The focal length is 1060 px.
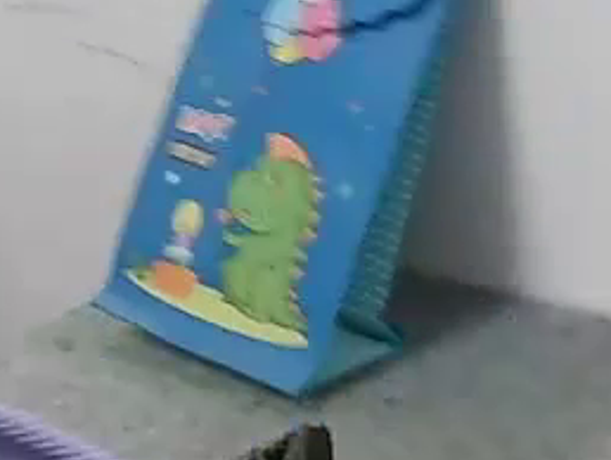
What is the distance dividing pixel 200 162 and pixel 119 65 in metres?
0.24

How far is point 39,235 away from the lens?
105.2 cm

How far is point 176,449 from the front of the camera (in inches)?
20.54

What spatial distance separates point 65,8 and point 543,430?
565 mm

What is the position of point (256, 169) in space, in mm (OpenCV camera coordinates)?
(-26, -33, 596)

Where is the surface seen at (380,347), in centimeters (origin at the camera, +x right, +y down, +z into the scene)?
(3.9, 6.2, 56.2)

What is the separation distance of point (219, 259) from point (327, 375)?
0.10m

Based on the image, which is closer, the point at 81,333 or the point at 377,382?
the point at 377,382

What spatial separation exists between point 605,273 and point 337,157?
0.16m

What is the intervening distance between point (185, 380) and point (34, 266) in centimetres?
53.3

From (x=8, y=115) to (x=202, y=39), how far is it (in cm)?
40.5

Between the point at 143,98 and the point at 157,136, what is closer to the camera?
the point at 157,136

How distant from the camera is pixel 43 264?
3.493ft

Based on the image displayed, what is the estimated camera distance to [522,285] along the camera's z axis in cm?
60.3

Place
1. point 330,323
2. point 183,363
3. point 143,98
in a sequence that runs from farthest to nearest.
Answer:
point 143,98
point 183,363
point 330,323

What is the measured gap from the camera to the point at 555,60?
0.54 metres

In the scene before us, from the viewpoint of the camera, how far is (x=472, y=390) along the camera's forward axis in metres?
0.52

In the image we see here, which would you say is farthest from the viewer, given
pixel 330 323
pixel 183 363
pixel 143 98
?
pixel 143 98

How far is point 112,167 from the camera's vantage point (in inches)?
35.49

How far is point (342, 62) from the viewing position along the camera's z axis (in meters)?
0.57

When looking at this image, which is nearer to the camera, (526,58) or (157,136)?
(526,58)

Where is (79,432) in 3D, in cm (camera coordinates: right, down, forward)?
(-11.4, 10.3, 56.0)

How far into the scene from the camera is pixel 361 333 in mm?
557
